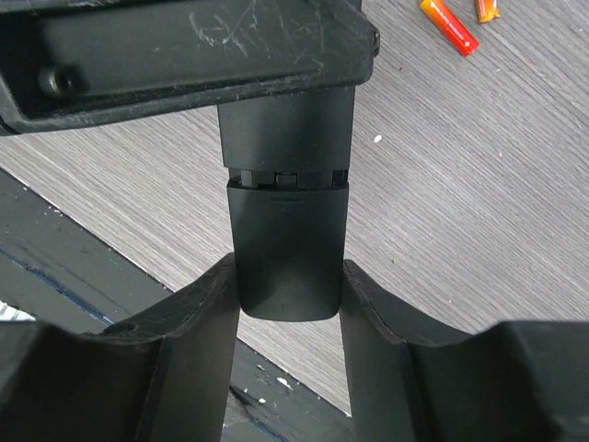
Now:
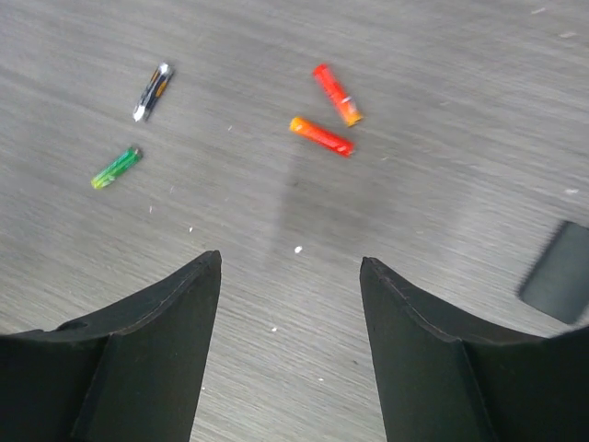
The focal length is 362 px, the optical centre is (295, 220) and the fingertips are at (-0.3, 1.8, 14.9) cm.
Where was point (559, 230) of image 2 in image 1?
out of view
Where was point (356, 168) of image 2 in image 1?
[467, 71]
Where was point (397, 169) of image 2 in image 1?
[505, 85]
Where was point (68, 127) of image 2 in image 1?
out of view
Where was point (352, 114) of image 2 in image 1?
[493, 9]
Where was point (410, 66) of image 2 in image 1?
out of view
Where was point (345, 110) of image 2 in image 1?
[487, 3]
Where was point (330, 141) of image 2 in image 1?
[458, 32]
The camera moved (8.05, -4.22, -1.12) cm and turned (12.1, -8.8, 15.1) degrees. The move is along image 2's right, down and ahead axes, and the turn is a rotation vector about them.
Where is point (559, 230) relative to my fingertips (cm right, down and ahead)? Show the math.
Same point in image 1: out of view, so can't triangulate
Estimated depth ~ 21.9 cm
Right of the camera ~ 16.2 cm
Down from the camera ~ 0.6 cm
Offset = (right, down, depth) - fingertips = (16.2, 0.6, 21.9) - (-0.3, 1.8, 14.9) = (16.5, -1.2, 7.0) cm
If I closed now, would that point be between the fingertips? no
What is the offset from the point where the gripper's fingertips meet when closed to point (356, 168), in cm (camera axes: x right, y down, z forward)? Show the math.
Same point in image 1: (467, 71)
Lens distortion: small
Corrected for the turn = (467, 71) rotated by (-12.1, 8.8, -15.1) degrees = (487, 100)
Shift in x = 487 - 356 = 131 px
Pixels from centre = 487 - 295 = 192 px
Depth = (focal length * move right - pixels from centre * move ahead) / shift = (362 * 8.05 - 192 * (-1.12)) / 131 = (2914.1 - (-215.04)) / 131 = 3129.14 / 131 = 23.9 cm
Right of the camera = (x - centre x) * depth / focal length = (356 - 295) * 23.9 / 362 = 4.0 cm
Down from the camera = (y - centre y) * depth / focal length = (168 - 220) * 23.9 / 362 = -3.4 cm
Offset = (right, down, depth) - fingertips = (4.0, -3.4, 23.9) - (-0.3, 1.8, 14.9) = (4.3, -5.2, 9.0) cm
If I closed now, would that point be between the fingertips? no
